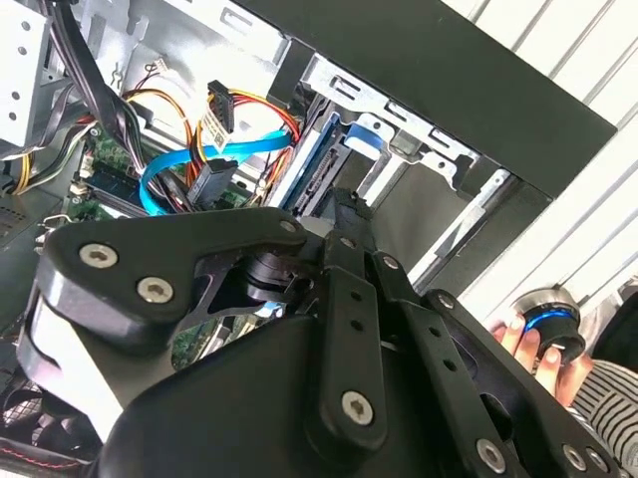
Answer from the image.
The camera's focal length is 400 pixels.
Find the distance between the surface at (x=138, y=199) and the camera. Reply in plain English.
Looks like 0.329 metres.

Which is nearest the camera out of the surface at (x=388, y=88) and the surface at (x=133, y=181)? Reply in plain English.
The closer one is the surface at (x=388, y=88).

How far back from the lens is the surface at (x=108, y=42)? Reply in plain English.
Around 0.248 metres.

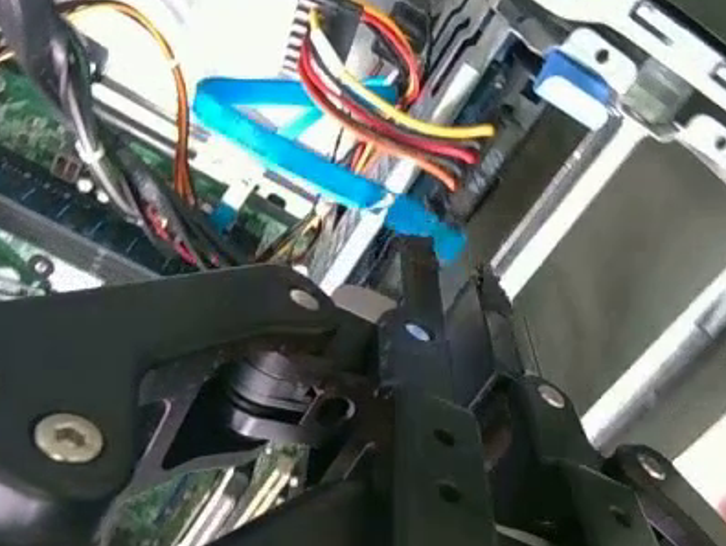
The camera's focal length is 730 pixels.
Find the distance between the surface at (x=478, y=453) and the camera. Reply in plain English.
Looks like 0.088 metres.

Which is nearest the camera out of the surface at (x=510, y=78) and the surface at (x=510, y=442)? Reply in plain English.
The closer one is the surface at (x=510, y=442).

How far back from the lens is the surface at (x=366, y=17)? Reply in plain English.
Around 0.205 metres.

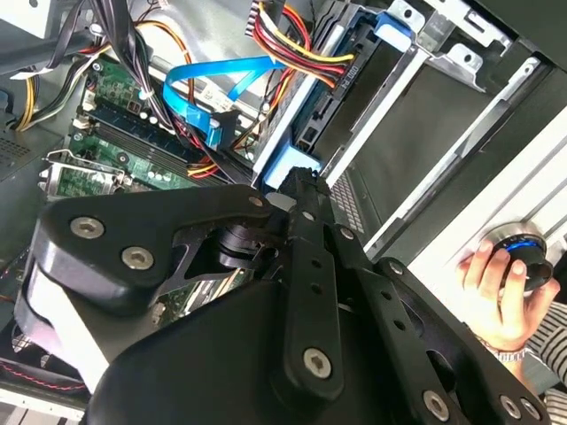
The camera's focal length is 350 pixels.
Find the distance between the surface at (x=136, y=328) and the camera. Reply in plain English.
Looks like 0.068 metres.

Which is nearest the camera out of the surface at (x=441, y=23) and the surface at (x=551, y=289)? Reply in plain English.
The closer one is the surface at (x=441, y=23).

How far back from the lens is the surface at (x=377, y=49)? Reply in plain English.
Around 0.164 metres.

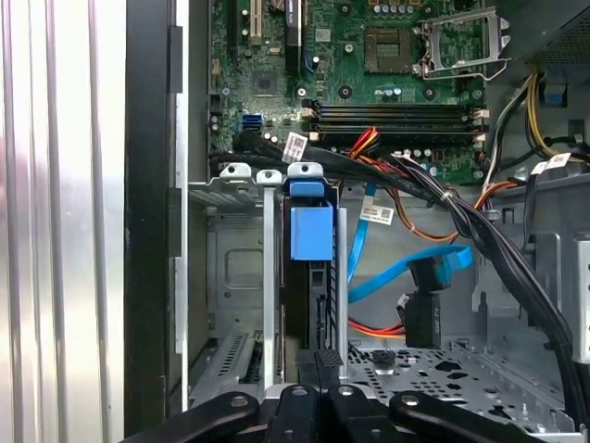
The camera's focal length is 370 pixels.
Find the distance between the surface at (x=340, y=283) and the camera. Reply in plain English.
Looks like 0.191 metres.

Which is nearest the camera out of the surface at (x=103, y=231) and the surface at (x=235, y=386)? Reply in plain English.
The closer one is the surface at (x=235, y=386).

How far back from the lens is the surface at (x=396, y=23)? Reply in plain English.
Around 0.330 metres.

